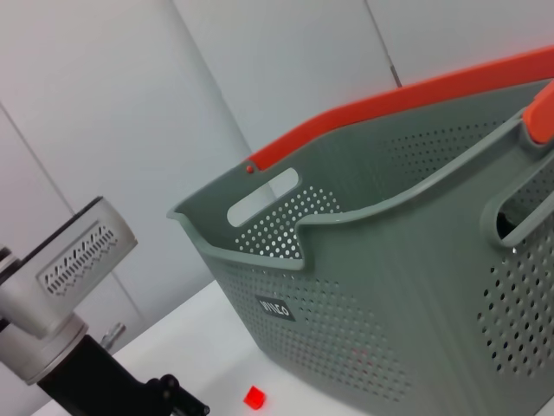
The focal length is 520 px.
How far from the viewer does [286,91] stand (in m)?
0.70

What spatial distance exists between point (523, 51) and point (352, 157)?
0.23 metres

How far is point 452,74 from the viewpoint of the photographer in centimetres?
46.9

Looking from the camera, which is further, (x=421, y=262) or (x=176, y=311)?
(x=176, y=311)

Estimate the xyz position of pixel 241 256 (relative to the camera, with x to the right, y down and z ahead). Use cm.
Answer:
(-3.3, 3.8, 42.0)

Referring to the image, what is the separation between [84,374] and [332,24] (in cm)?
42.0

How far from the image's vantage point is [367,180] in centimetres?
61.7

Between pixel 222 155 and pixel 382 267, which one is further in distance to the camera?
pixel 222 155

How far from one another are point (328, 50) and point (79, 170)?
42.8cm

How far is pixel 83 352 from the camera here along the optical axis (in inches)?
15.00

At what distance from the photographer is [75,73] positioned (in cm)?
77.5

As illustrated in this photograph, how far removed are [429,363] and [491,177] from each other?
0.382 ft

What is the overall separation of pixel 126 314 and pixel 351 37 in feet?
1.84

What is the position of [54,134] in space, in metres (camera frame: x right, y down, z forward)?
(-0.334, -0.109, 0.776)

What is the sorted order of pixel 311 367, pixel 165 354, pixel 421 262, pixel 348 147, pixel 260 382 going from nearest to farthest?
pixel 421 262, pixel 311 367, pixel 260 382, pixel 348 147, pixel 165 354

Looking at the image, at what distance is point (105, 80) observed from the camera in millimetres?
792

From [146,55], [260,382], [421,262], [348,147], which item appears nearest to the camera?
[421,262]

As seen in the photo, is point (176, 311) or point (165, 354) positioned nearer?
point (165, 354)

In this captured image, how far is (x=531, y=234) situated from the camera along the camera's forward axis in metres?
0.32

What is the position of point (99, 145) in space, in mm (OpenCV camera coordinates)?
(-279, -98, 802)

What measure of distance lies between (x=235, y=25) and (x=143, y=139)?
9.38 inches

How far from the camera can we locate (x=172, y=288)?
2.884ft

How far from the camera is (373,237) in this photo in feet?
0.94
